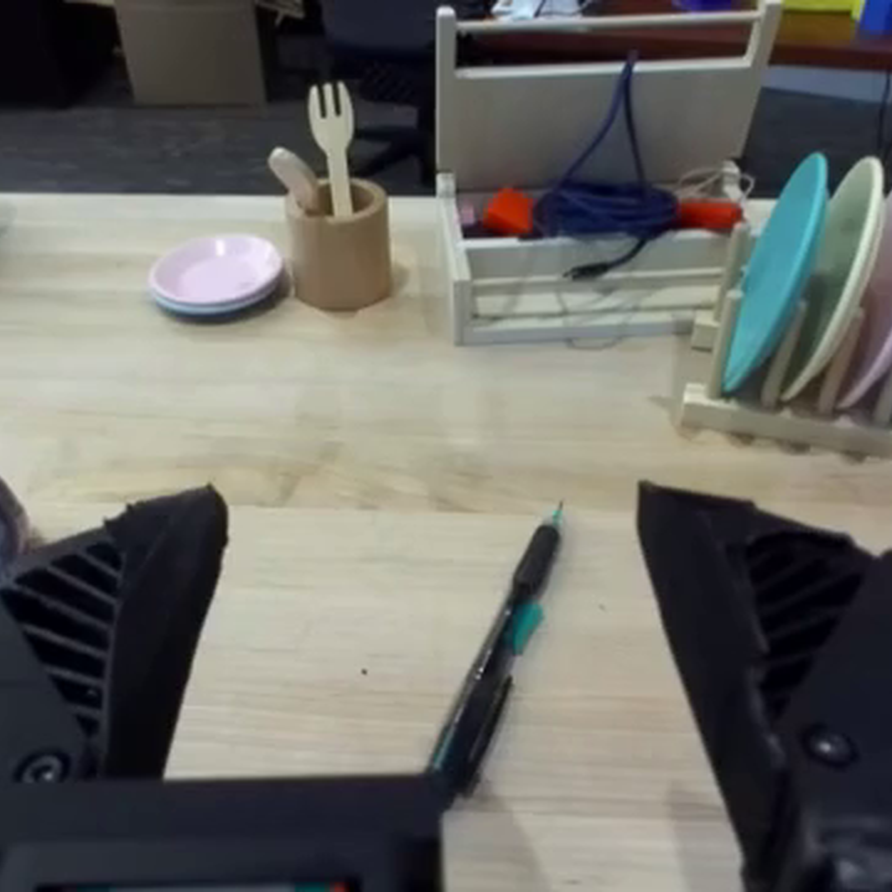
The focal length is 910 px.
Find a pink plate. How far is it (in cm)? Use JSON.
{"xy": [219, 271], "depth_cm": 54.9}
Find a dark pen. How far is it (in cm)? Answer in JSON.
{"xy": [489, 682], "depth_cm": 32.7}
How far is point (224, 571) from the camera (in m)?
0.379
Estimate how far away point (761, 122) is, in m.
2.854
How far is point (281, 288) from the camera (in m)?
0.551
